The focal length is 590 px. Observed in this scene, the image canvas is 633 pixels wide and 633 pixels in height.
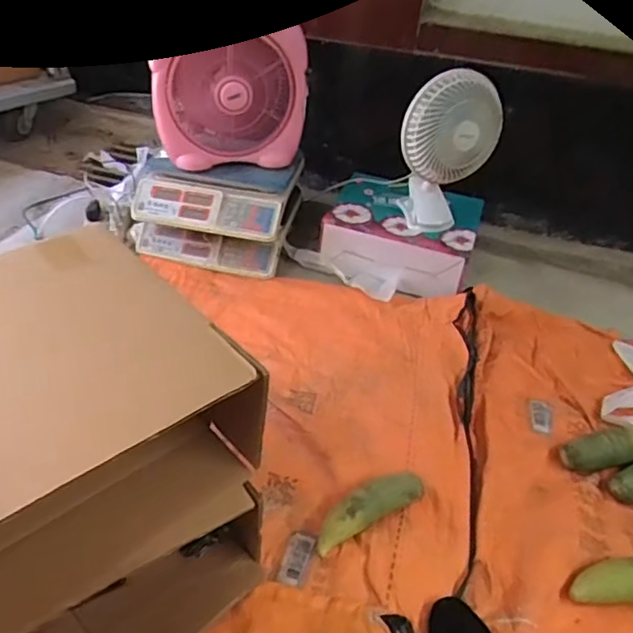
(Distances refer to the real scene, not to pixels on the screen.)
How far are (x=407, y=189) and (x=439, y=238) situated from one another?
0.551ft

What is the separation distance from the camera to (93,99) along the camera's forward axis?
7.220 feet

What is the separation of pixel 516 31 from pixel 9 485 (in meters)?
1.355

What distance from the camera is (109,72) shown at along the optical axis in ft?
7.193

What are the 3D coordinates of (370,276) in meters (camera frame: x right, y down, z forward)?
(0.125, -0.093, 1.381)

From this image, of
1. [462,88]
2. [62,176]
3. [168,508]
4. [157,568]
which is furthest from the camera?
[62,176]

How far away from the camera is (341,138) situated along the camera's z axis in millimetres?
1600

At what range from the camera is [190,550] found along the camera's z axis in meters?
0.831

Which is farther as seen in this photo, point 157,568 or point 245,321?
point 245,321

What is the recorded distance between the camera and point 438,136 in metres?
1.176

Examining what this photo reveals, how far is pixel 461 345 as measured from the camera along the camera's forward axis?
1.218 m

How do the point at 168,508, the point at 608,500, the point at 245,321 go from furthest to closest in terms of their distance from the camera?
the point at 245,321
the point at 608,500
the point at 168,508

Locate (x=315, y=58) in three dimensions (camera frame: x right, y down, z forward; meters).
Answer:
(-0.003, -0.695, 1.594)

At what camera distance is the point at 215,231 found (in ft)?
4.341

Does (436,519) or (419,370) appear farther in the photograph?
(419,370)

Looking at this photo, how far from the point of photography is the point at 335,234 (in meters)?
1.374

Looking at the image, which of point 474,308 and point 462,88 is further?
point 474,308

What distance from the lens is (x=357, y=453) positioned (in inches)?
39.18

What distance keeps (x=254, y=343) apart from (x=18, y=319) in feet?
2.127

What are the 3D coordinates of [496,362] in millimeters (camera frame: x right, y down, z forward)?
(371, 95, 1219)

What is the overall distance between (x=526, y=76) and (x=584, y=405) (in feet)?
2.591

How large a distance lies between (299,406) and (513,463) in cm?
38.5

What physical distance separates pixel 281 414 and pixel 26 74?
1.563 meters
